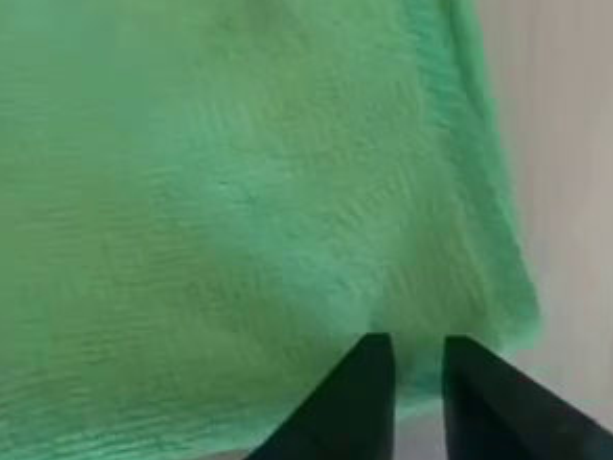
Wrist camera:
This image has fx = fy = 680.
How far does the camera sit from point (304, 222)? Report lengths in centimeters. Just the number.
11.9

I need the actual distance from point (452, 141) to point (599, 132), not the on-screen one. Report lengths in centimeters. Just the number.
3.0

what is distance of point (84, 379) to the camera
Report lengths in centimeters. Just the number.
11.2

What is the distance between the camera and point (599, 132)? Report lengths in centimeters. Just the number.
13.0

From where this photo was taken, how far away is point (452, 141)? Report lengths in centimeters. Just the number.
12.5

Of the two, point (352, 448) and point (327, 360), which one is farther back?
point (327, 360)

